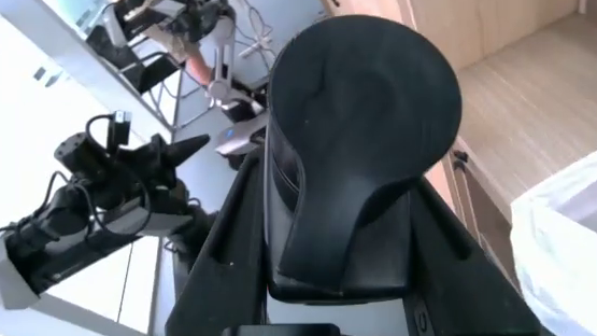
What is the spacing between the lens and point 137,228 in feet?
1.89

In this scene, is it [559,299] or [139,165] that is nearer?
[559,299]

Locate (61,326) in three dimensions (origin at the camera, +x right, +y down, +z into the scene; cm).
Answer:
(-99.1, 66.6, 143.4)

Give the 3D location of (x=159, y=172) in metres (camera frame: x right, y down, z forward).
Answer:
(-0.226, 0.008, 0.570)

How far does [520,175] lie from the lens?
578 millimetres

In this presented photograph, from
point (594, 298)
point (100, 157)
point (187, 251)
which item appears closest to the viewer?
point (594, 298)

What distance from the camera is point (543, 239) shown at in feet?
1.35

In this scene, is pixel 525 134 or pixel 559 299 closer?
pixel 559 299

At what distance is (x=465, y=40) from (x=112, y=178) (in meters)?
0.71

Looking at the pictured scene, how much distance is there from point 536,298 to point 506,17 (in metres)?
0.56

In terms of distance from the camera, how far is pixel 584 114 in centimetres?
58.6

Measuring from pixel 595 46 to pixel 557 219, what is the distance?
0.43 meters

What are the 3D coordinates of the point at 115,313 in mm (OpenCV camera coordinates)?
(-919, 734, 1731)

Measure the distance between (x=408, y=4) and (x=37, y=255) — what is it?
30.98 inches

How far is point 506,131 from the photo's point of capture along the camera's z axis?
2.093 feet

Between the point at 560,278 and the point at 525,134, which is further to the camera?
the point at 525,134

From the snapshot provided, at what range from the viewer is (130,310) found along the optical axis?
5.925ft

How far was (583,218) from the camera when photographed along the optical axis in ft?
1.39

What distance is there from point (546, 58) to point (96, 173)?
0.84 metres

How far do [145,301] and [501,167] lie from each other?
1.95m

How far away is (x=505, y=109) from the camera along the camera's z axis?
2.197 ft

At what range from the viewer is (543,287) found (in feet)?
1.27

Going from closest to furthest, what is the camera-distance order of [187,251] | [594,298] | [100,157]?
[594,298]
[100,157]
[187,251]
